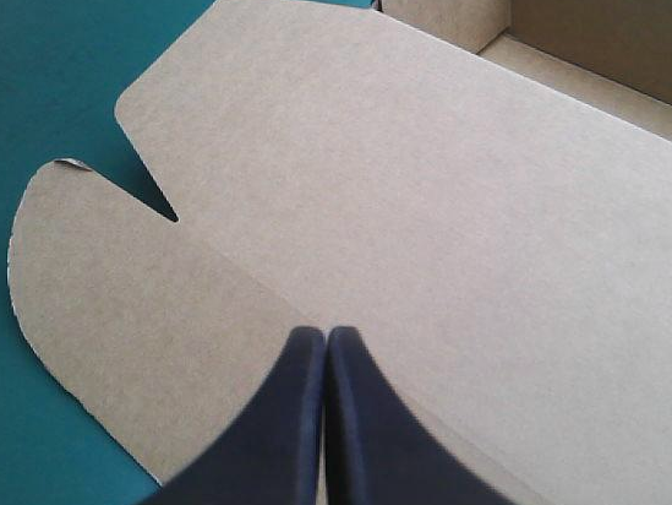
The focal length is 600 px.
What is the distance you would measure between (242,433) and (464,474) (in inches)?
1.12

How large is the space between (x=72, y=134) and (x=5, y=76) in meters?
0.085

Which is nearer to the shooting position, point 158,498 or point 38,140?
point 158,498

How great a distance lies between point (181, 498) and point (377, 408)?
3.2cm

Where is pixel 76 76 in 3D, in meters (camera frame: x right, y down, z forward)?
(-0.190, -0.128, 0.432)

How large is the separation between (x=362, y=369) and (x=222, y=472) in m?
0.034

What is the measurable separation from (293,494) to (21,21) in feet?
1.692

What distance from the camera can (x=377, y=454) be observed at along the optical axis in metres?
0.078

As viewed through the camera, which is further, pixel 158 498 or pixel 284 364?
pixel 284 364

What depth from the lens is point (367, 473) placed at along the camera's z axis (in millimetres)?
73

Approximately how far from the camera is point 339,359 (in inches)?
4.08

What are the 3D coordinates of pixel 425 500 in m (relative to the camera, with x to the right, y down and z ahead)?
(0.009, 0.026, 0.067)

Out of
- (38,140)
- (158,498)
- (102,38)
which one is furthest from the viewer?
(102,38)

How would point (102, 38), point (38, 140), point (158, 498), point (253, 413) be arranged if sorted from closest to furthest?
point (158, 498) < point (253, 413) < point (38, 140) < point (102, 38)

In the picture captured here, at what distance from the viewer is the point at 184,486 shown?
0.069 m

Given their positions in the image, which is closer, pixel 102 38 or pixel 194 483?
pixel 194 483

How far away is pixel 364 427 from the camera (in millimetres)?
84

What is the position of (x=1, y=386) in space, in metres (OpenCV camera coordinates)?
(-0.161, 0.064, 0.295)

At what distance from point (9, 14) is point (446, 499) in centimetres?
53.7

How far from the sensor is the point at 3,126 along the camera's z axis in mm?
398

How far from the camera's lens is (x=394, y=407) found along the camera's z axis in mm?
90

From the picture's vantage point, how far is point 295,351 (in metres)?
0.106

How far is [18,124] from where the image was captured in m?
0.400
